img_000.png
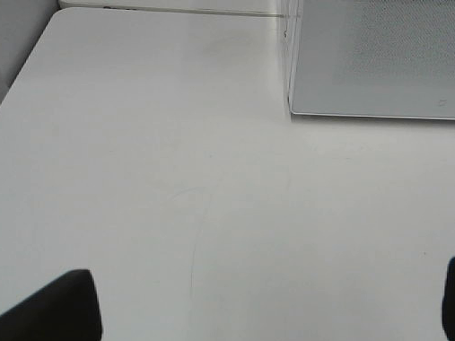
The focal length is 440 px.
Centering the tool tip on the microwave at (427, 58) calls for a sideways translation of 0.17 m to the right.
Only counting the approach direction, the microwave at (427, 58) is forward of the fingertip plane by 0.39 m.
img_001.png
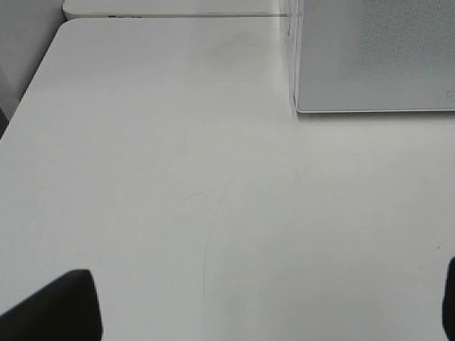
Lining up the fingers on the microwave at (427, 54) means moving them 0.17 m to the right and 0.04 m up.
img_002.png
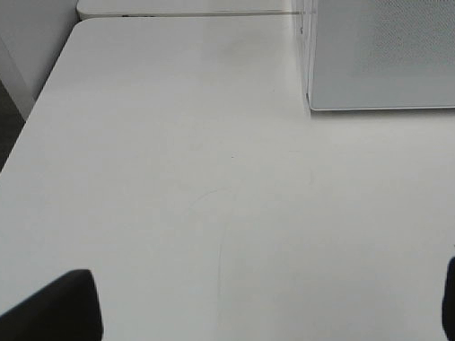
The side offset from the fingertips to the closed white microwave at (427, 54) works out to 0.17 m to the right.
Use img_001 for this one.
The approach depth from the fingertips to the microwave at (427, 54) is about 0.40 m.
